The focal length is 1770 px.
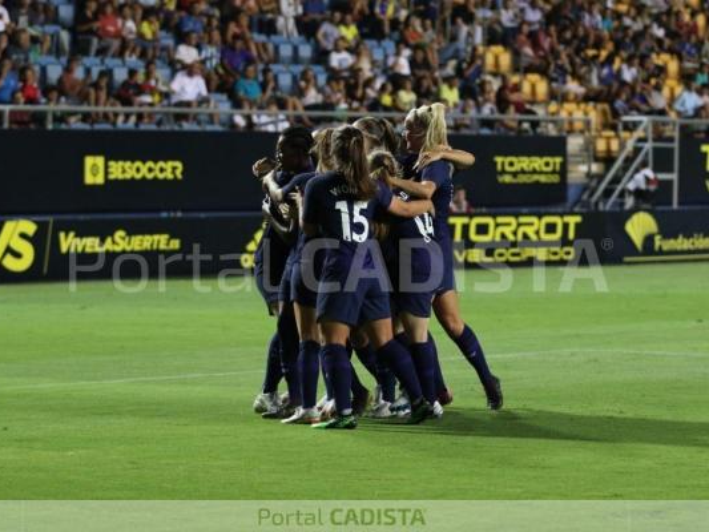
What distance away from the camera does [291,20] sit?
33992 millimetres

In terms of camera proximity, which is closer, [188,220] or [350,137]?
[350,137]

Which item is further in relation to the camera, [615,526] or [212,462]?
[212,462]

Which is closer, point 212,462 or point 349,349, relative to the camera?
point 212,462

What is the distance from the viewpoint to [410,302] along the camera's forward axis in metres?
12.3

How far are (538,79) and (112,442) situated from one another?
2746cm

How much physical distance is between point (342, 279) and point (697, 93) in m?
30.3

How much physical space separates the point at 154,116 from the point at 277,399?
17588 mm

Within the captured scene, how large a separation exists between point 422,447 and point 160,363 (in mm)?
5793

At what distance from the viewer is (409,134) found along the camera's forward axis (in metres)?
12.4

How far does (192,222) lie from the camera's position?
94.5ft

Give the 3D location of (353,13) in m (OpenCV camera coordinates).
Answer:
(-0.03, -4.99, 35.00)

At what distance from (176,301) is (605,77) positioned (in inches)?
707

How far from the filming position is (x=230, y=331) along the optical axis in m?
19.8

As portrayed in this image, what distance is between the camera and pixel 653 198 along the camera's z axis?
35.8 metres

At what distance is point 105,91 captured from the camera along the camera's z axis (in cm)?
2852

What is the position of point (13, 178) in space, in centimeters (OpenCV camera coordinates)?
(-525, -134, 2721)

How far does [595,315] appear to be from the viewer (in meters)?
22.2

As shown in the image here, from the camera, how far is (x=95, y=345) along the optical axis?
18.3 meters

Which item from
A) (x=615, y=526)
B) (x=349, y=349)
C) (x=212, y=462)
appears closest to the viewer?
(x=615, y=526)

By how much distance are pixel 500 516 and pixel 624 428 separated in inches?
136

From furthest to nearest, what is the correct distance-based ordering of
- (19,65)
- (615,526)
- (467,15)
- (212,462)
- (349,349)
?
(467,15), (19,65), (349,349), (212,462), (615,526)

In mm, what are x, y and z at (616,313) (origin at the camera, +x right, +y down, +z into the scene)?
(3339, 602, 22556)
